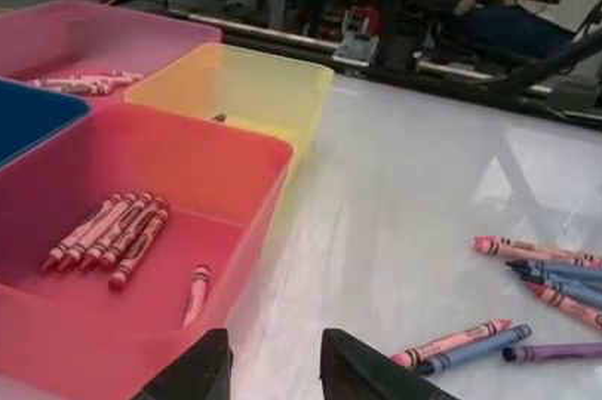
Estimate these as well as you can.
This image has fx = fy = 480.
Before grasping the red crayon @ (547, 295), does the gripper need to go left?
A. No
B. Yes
A.
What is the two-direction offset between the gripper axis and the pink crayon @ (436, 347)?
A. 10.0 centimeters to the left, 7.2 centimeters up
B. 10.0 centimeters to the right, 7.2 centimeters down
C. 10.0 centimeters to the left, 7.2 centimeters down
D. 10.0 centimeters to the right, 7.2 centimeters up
B.
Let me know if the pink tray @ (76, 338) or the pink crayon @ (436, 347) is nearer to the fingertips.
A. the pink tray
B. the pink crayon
A.
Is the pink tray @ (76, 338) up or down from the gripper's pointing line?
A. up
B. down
B.
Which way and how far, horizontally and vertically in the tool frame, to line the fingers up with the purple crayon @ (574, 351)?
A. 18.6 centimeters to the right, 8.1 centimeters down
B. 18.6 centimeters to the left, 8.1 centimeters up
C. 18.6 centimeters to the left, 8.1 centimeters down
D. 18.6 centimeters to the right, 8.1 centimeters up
A.
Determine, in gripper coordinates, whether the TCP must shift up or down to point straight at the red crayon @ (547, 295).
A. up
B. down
B.
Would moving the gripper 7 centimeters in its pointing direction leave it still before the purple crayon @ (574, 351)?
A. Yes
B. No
A.
